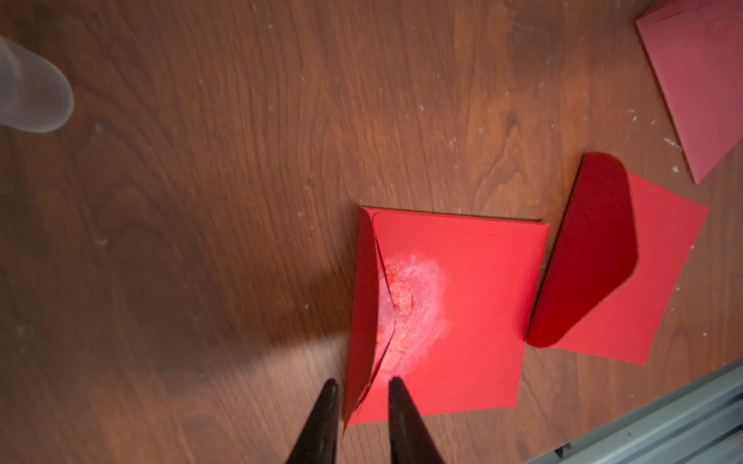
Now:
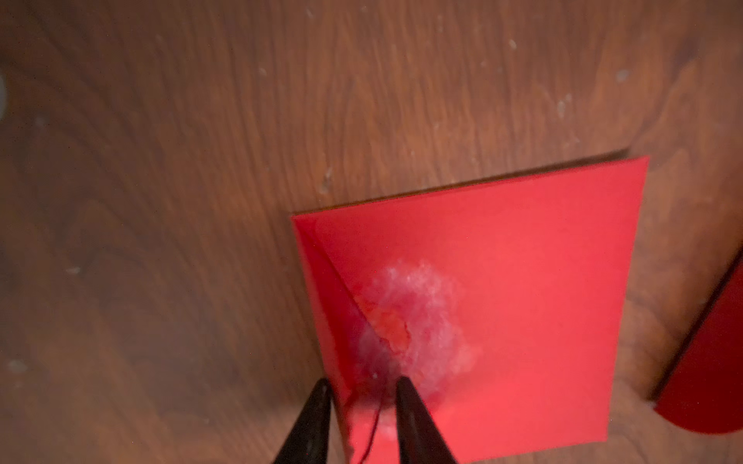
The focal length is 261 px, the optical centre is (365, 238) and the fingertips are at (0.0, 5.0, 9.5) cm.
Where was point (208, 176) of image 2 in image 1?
[225, 173]
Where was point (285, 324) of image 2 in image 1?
[274, 286]
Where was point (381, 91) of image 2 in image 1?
[346, 127]
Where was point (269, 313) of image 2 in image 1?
[263, 277]
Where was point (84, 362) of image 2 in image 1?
[95, 324]
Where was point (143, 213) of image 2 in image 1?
[171, 198]
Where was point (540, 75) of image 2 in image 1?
[438, 126]
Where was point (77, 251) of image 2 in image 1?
[108, 226]
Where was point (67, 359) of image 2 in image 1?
[78, 321]
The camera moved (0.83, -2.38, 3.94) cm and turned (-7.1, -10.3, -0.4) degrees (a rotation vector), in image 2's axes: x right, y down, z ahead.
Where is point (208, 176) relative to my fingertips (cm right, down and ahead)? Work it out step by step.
In image 1: (225, 173)
Lens distortion: small
Corrected for the turn = (225, 173) rotated by (7.1, 10.3, 0.4) degrees = (277, 143)
Parallax in x = 277 − 208 = 69 px
Pixels from centre = 277 − 365 = -88 px
Depth = (focal length × move right − pixels from centre × move ahead) ÷ parallax = (261 × 0.83 − (-88) × 3.94) ÷ 69 = (216.63 − (-346.72)) ÷ 69 = 563.35 ÷ 69 = 8.2 cm
Right of the camera = (x − centre x) × depth ÷ focal length = (208 − 365) × 8.2 ÷ 261 = -4.9 cm
Down from the camera = (y − centre y) × depth ÷ focal length = (176 − 238) × 8.2 ÷ 261 = -1.9 cm
Offset = (right, down, depth) − fingertips = (-4.9, -1.9, 8.2) − (0.0, 5.0, 9.5) = (-4.9, -6.9, -1.3) cm
Is that point where the fingertips would close? no
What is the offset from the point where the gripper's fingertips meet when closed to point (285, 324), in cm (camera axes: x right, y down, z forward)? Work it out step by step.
In image 1: (274, 286)
Lens distortion: small
Corrected for the turn = (274, 286) rotated by (7.1, 10.3, 0.4) degrees = (325, 251)
Parallax in y = 251 − 324 = -73 px
Pixels from centre = 251 − 238 = 13 px
Depth = (focal length × move down − pixels from centre × move ahead) ÷ parallax = (261 × (-2.38) − 13 × 3.94) ÷ (-73) = (-621.18 − 51.22) ÷ (-73) = -672.4 ÷ (-73) = 9.2 cm
Right of the camera ≈ -2.9 cm
Down from the camera ≈ 2.8 cm
Offset = (right, down, depth) − fingertips = (-2.9, 2.8, 9.2) − (0.0, 5.0, 9.5) = (-2.9, -2.2, -0.3) cm
Is that point where the fingertips would close? no
